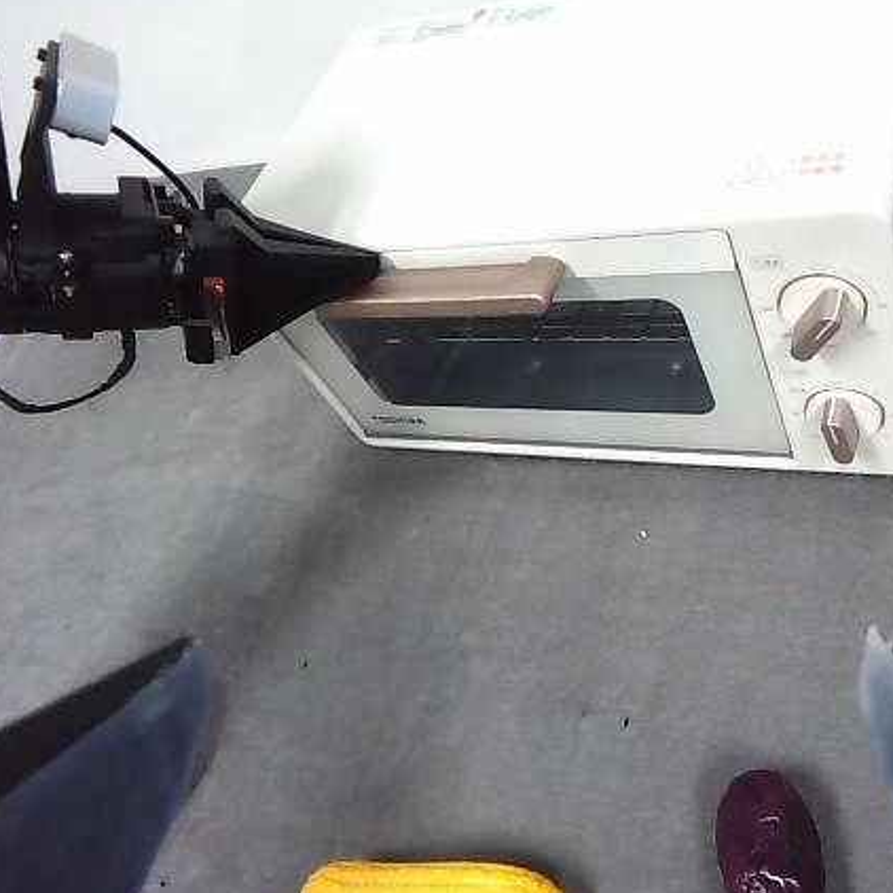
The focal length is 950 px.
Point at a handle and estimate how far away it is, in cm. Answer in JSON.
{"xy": [462, 290], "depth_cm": 44.4}
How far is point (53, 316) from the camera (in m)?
0.414
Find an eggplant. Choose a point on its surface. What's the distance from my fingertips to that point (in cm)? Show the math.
Where the fingertips would meet: at (547, 661), depth ~ 13.4 cm
Eggplant: at (769, 849), depth ~ 39.8 cm
Ahead = object depth - fingertip depth = 39.8 - 13.4 = 26.4 cm
Right of the fingertips ~ 9.2 cm
Down from the fingertips ~ 12.9 cm
Distance = sqrt(ahead**2 + right**2 + down**2) = sqrt(26.4**2 + 9.2**2 + 12.9**2) = 30.8 cm
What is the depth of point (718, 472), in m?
0.569
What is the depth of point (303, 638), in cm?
60.8
